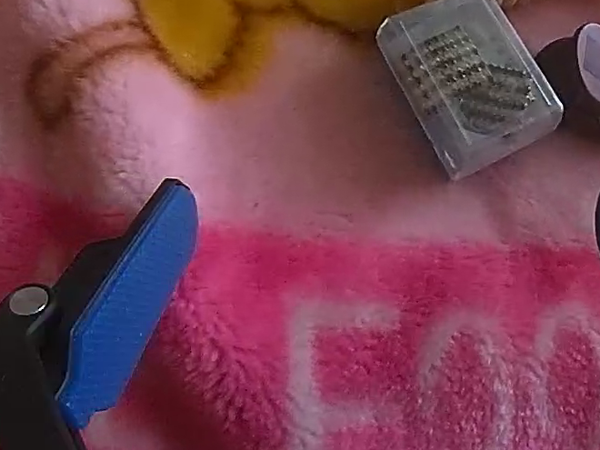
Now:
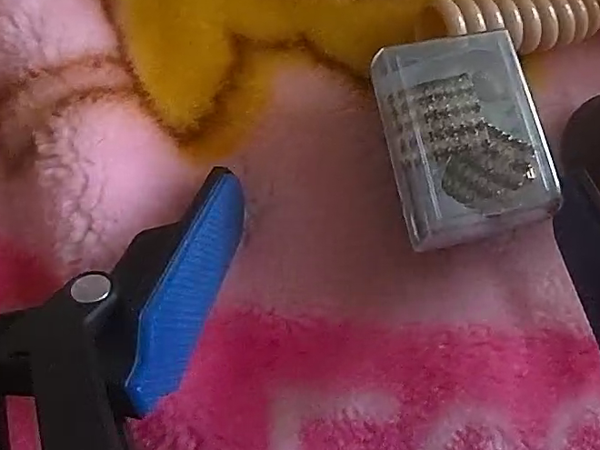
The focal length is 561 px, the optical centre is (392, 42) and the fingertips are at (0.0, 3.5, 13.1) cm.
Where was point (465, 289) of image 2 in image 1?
[456, 208]
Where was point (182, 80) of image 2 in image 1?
[195, 39]
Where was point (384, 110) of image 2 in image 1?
[394, 65]
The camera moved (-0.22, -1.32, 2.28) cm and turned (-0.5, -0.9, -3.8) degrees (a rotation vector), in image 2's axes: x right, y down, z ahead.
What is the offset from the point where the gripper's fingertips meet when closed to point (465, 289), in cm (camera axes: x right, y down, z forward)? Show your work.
In image 1: (456, 208)
Lens distortion: too large to triangulate
Estimated depth ≈ 11.6 cm
Right of the camera ≈ 1.6 cm
Down from the camera ≈ 5.5 cm
From the fingertips = (right, down, depth) - fingertips = (1.6, 5.5, 11.6) - (0.0, 3.5, 13.1) = (1.6, 2.0, -1.5) cm
If I closed now, would that point be between the fingertips? maybe
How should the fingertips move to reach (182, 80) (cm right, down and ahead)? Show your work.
In image 1: (195, 39)
Lens distortion: small
Without the rotation = (195, 39) rotated by (0.5, 0.9, 3.8) degrees = (206, 21)
Shift in y = 21 - 80 = -59 px
Pixels from centre = 21 - 42 = -21 px
Depth = (focal length × move down - pixels from centre × move ahead) / shift = (561 × (-1.32) - (-21) × 2.28) / (-59) = (-740.52 - (-47.88)) / (-59) = -692.64 / (-59) = 11.7 cm
Right of the camera ≈ -4.6 cm
Down from the camera ≈ 0.8 cm
From the fingertips = (right, down, depth) - fingertips = (-4.6, 0.8, 11.7) - (0.0, 3.5, 13.1) = (-4.6, -2.7, -1.4) cm
If I closed now, would that point be between the fingertips? no
